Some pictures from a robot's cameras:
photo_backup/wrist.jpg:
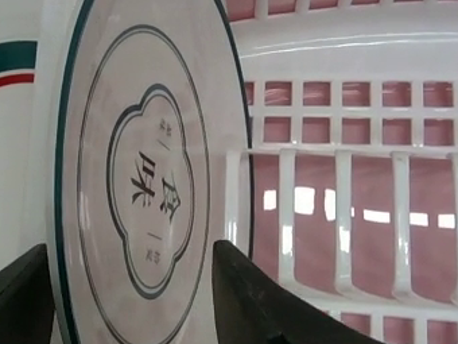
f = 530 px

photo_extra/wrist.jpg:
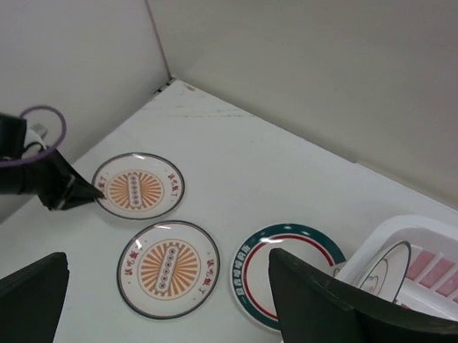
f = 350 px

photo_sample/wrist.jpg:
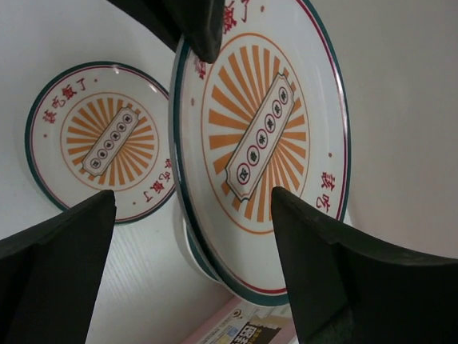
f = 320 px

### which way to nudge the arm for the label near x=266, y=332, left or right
Going by the photo, right.

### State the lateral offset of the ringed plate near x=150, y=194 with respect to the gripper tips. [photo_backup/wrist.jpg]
Just about 0.5 centimetres right.

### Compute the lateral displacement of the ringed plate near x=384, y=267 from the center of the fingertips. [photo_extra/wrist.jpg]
Best guess: 24.7 centimetres right.

